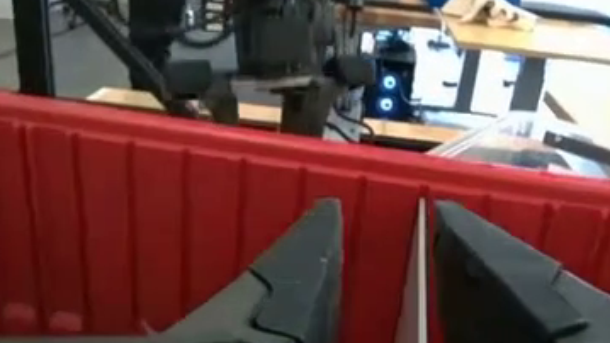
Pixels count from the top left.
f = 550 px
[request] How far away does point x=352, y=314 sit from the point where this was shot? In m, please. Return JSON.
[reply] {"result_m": 0.334}
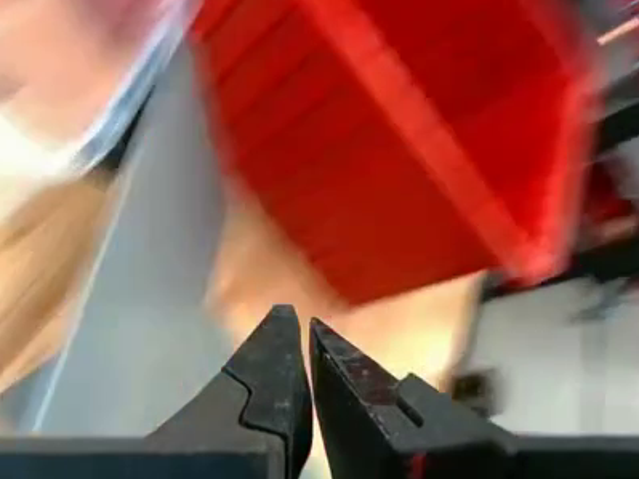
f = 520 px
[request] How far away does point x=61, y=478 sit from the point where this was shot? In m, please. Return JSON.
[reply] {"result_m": 0.035}
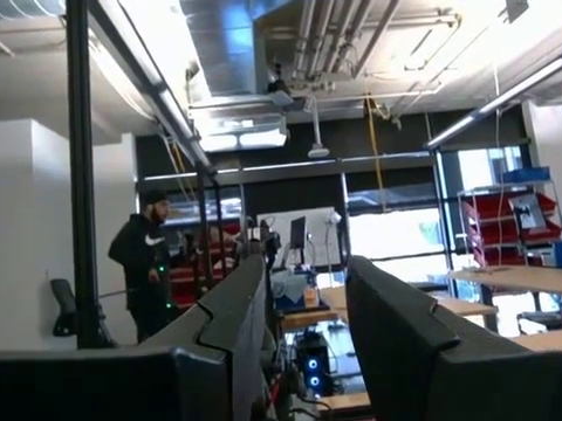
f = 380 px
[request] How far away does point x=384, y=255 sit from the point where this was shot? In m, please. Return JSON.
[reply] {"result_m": 4.768}
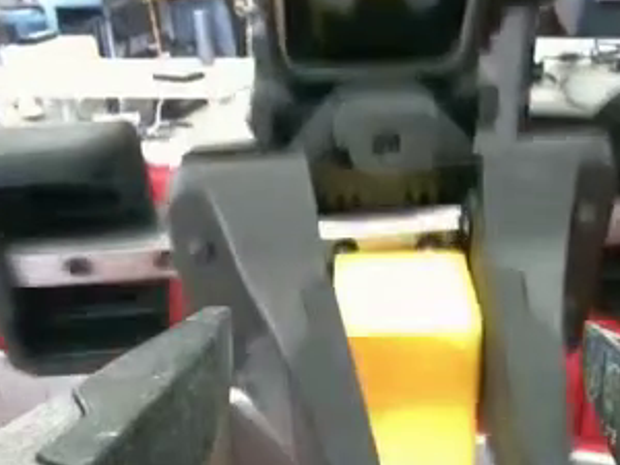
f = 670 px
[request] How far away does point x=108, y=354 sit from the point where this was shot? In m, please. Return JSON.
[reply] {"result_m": 0.169}
